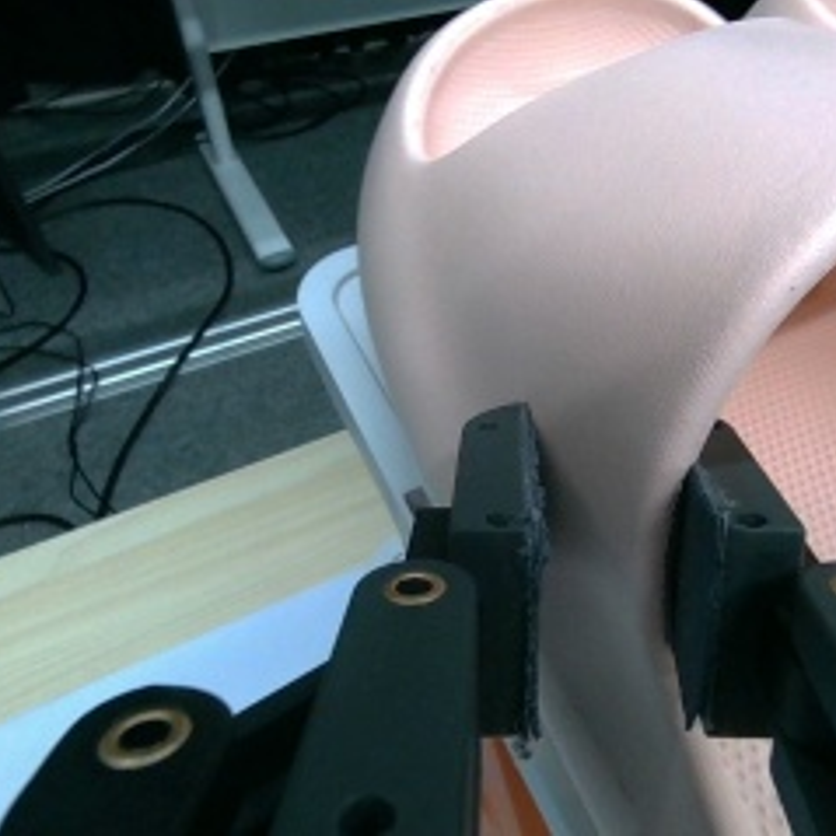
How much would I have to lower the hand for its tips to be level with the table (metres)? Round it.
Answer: 0.24 m
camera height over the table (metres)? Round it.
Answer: 0.33 m
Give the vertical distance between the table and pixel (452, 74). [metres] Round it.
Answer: 0.24 m
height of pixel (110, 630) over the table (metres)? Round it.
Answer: 0.00 m
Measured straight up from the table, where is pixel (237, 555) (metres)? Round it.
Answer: 0.00 m
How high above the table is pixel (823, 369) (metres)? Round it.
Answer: 0.20 m
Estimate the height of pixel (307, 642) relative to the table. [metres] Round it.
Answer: 0.02 m
